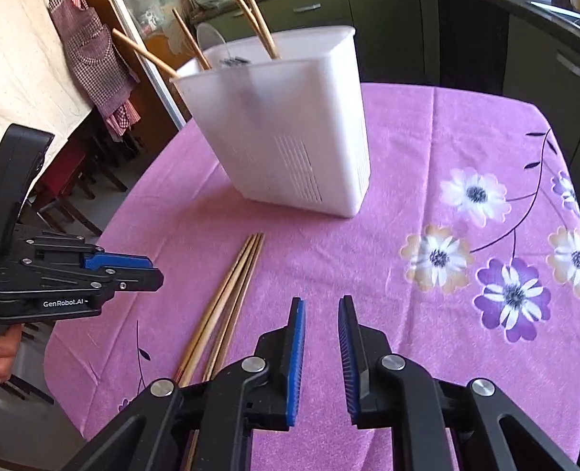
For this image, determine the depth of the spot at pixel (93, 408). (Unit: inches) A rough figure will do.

Approximately 9 in.

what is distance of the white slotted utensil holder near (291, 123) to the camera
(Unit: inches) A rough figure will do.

Looks like 8 in.

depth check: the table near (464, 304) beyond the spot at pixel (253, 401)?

Yes.

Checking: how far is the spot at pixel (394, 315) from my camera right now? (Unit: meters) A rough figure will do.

About 0.21 m from the camera.

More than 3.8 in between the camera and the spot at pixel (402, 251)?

Yes.

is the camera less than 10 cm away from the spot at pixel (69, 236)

No.

